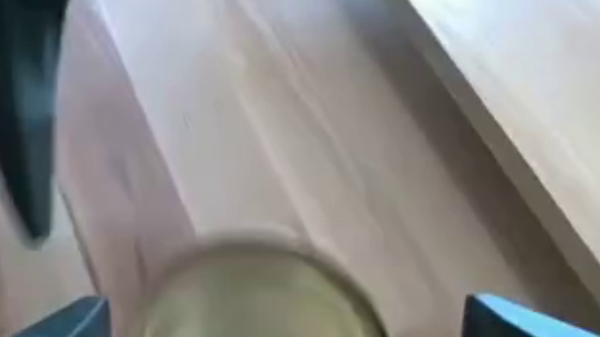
Is the spot at pixel x=445, y=276 set back farther from the camera than the spot at pixel x=56, y=240? Return JSON.
Answer: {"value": true}
Tell me how far into the scene the spot at pixel x=418, y=20 sits, measured from the camera. In centimeters, please. Return JSON.
Answer: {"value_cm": 28.3}
Work out how far the spot at pixel x=541, y=131 is from the camera's viewpoint. In centimeters, please. Return JSON.
Answer: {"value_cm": 25.9}
Now find how far the spot at pixel x=263, y=104 is from the spot at pixel x=445, y=276. In centimeters, please. Return JSON.
Answer: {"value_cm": 10.9}
Depth to the spot at pixel x=263, y=104, please. In centimeters, please. Return JSON.
Answer: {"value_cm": 28.6}
Looking at this photo, what's the depth of the spot at pixel x=309, y=246 in centimeters? Return JSON.
Answer: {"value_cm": 24.9}
